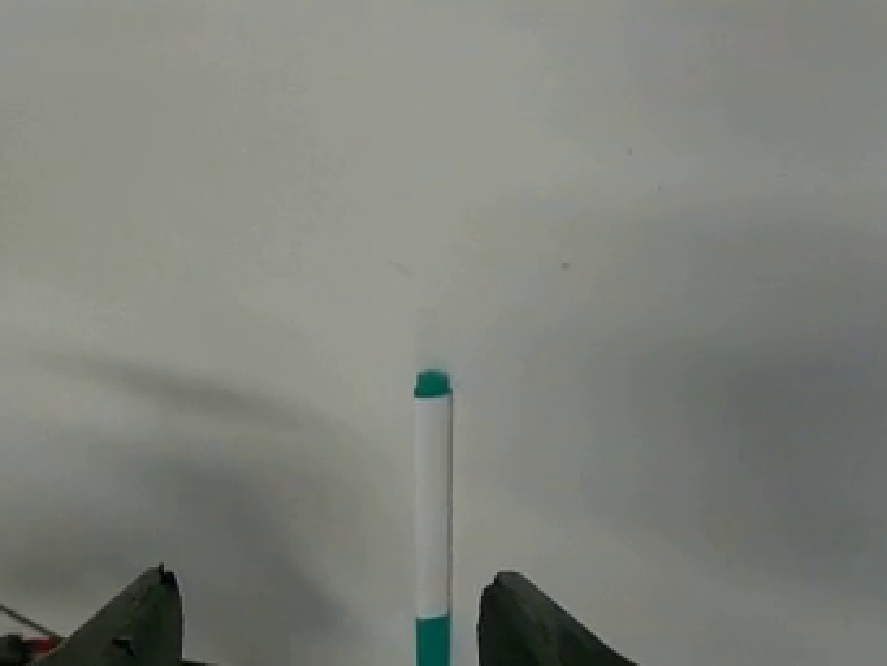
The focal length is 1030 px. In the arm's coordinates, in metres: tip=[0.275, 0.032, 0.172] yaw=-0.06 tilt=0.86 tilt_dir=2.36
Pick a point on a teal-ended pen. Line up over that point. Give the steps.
Teal-ended pen: at (430, 391)
Where the gripper would land: (774, 357)
Offset right in the picture ≈ -0.115 m
Offset up in the picture ≈ -0.030 m
Picture right, in the arm's axes = (cos(yaw), sin(yaw)) = (cos(-0.06), sin(-0.06)) = (0.998, -0.060)
Picture up, in the arm's axes = (-sin(yaw), cos(yaw)) = (0.060, 0.998)
Move = offset right * picture right + offset up * picture up = -0.115 * (0.998, -0.060) + (-0.030) * (0.060, 0.998) = (-0.117, -0.023) m
Target = tip + move = (0.275, 0.032) + (-0.117, -0.023) = (0.158, 0.009) m
Length of the move = sqrt((-0.117)^2 + (-0.023)^2) = 0.119 m
Already lined up (within 0.02 m)? 0.119 >= 0.02, so no
